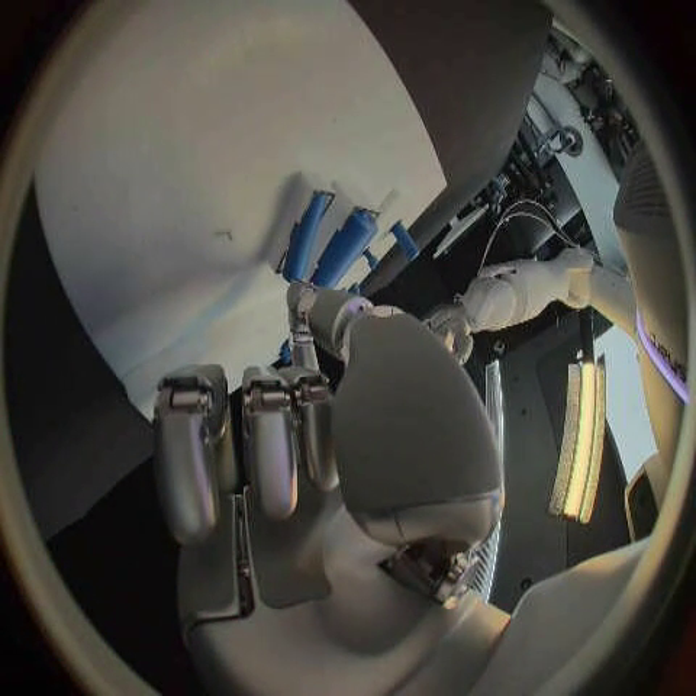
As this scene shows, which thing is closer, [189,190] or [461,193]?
[189,190]

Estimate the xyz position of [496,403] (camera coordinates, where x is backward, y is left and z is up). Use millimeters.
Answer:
(-2297, -2270, -674)

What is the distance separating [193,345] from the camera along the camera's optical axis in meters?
0.12

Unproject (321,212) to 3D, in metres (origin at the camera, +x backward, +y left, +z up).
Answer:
(-0.103, 0.013, 0.063)

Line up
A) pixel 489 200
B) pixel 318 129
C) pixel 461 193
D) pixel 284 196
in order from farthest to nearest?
pixel 489 200
pixel 461 193
pixel 284 196
pixel 318 129

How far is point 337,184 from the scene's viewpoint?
0.361ft

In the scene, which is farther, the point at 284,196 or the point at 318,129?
the point at 284,196

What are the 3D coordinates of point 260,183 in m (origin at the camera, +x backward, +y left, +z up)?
(-0.073, 0.038, 0.061)

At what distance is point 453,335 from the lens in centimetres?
35.8

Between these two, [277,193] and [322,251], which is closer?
[277,193]

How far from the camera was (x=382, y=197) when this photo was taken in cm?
15.9

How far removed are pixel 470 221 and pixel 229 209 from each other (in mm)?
1625

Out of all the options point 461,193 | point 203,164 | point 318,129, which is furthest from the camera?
point 461,193

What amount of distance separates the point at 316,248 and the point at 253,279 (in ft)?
0.16

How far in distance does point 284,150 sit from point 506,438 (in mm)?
3078

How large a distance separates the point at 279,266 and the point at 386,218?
5.60 inches

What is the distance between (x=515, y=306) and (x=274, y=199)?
430 mm

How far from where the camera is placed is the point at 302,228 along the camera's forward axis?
10.2 cm

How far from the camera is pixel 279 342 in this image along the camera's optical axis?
30.3 centimetres

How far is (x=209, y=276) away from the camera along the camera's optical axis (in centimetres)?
9.2

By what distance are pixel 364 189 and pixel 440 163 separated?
12.0 cm

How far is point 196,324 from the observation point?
0.11 meters

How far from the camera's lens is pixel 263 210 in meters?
0.09
